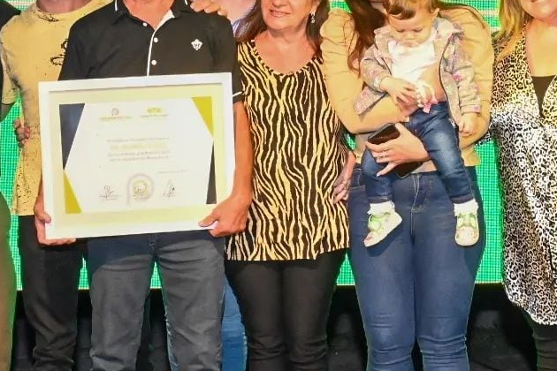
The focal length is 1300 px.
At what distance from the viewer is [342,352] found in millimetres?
7424

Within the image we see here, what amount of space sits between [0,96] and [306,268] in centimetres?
114

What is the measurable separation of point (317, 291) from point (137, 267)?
56cm

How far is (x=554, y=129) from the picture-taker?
387 centimetres

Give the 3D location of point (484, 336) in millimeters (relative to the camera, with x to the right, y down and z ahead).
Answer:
(1186, 873, 7539)

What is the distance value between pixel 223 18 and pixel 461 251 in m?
0.99

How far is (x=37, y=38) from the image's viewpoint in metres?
4.11

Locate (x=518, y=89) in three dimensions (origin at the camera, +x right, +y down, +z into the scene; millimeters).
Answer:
(715, -286, 3934)

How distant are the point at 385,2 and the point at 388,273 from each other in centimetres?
80

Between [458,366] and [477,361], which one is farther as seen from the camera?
[477,361]

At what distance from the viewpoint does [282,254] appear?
393 cm

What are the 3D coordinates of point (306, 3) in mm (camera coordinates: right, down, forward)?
(83, -547, 3921)

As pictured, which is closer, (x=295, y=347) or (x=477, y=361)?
(x=295, y=347)

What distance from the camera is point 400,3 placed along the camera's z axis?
3769 millimetres

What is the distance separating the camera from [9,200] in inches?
219

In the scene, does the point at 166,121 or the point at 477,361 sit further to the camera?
the point at 477,361

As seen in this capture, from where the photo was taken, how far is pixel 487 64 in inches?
154

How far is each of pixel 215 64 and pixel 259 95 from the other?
17 cm

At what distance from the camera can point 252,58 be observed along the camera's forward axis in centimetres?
400

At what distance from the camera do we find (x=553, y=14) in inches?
156

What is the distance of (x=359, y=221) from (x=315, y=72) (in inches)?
18.7
